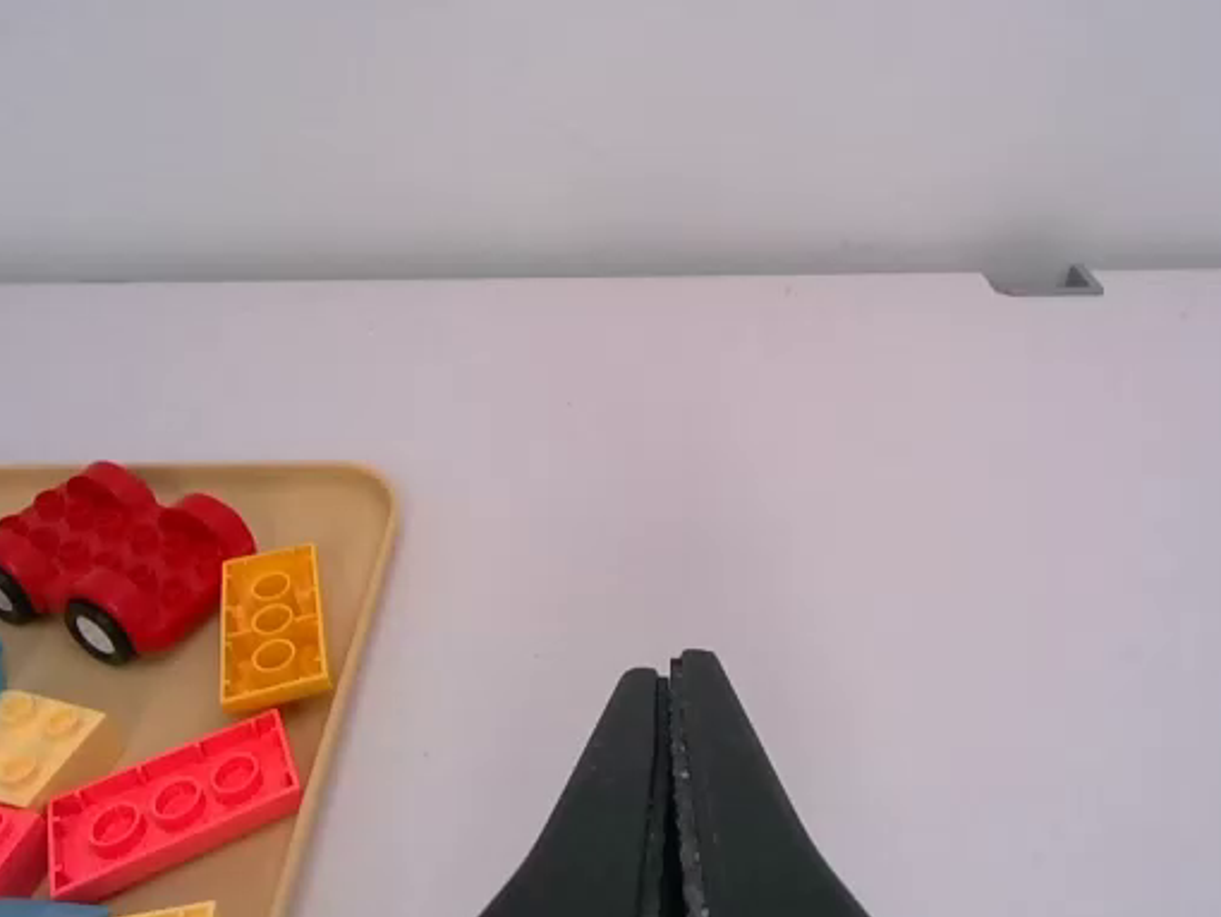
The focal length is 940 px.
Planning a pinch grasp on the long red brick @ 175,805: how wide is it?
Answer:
3 centimeters.
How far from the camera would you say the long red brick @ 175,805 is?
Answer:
27 centimeters.
